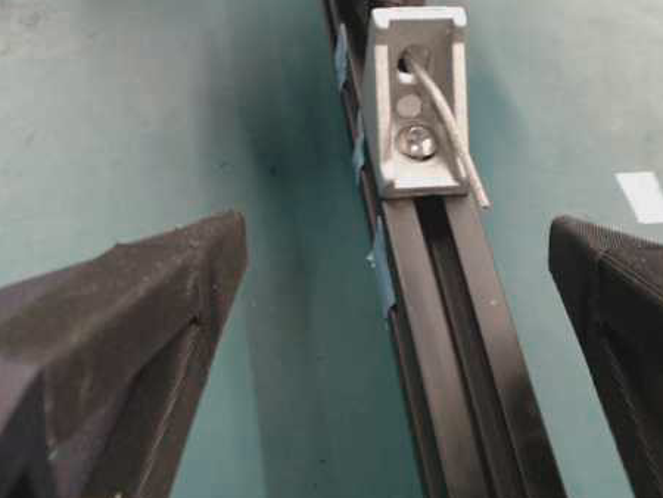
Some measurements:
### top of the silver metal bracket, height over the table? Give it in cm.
6 centimetres

